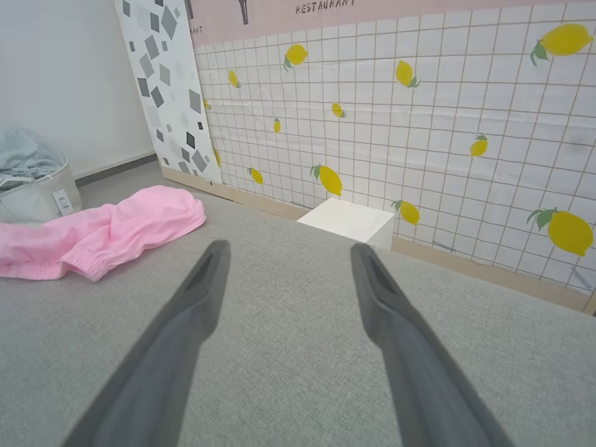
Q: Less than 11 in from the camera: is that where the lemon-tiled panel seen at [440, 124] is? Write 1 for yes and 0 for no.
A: 0
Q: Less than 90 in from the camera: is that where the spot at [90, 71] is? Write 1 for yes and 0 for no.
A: 1
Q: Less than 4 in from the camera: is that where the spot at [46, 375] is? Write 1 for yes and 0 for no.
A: 0
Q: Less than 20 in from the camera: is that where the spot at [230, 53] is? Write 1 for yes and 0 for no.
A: 0
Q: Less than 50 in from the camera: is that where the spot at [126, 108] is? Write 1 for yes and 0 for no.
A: 0
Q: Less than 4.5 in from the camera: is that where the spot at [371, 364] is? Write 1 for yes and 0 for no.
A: 0
